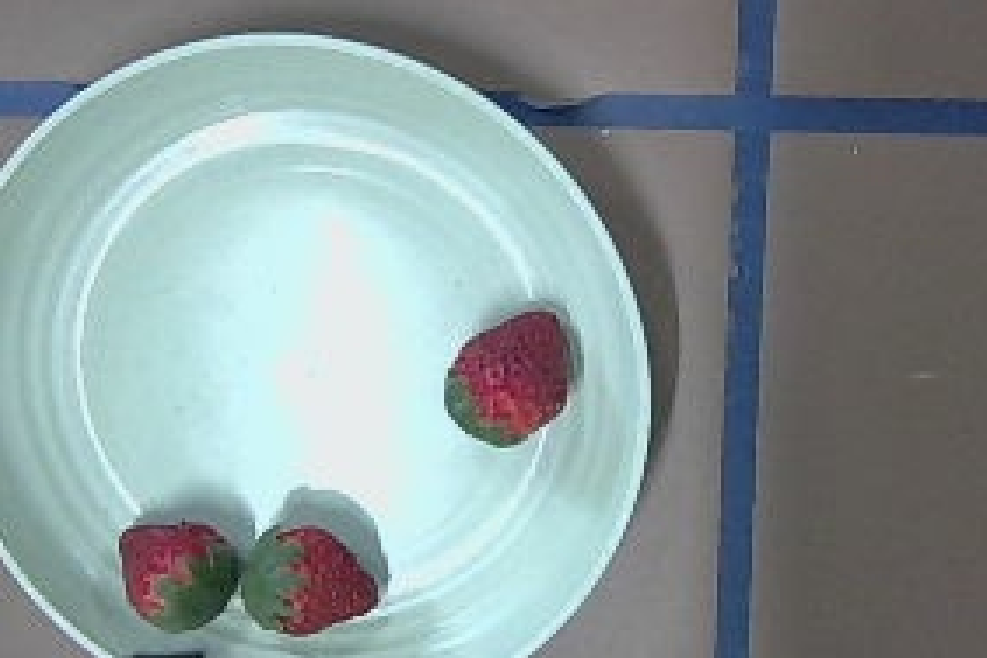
To push the plate at column 225, row 274 aside, should the gripper travel along the right or left part of the frame?
Answer:
Left.
To centre the plate at column 225, row 274, which direction would be productive to pan, left or right?
Answer:
Left.
To describe the plate at column 225, row 274 compared to the strawberry at column 505, row 379 in real life, which word is inaccurate, smaller or bigger?
Answer:
Smaller.
If both sat the same distance from one lamp, which of the plate at column 225, row 274 or the strawberry at column 505, row 379 would cast the smaller shadow?
Answer:
The strawberry.
